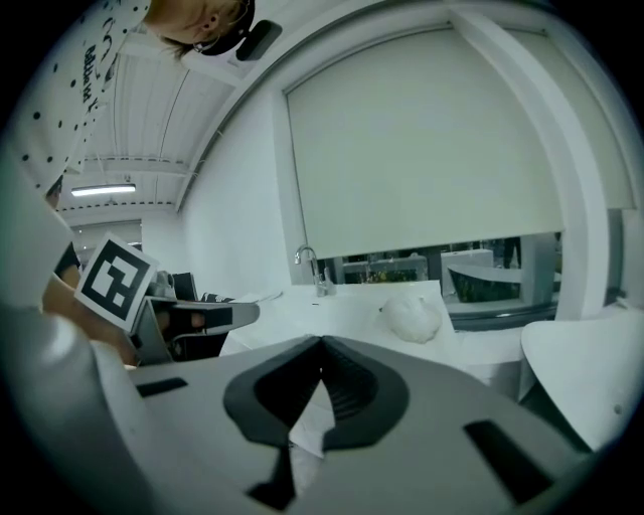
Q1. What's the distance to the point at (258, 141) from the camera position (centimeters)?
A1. 95.2 cm.

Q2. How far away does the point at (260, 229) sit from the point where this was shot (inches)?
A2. 40.2 in.

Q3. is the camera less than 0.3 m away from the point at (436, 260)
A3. No.

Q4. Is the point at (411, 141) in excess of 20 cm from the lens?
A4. Yes.

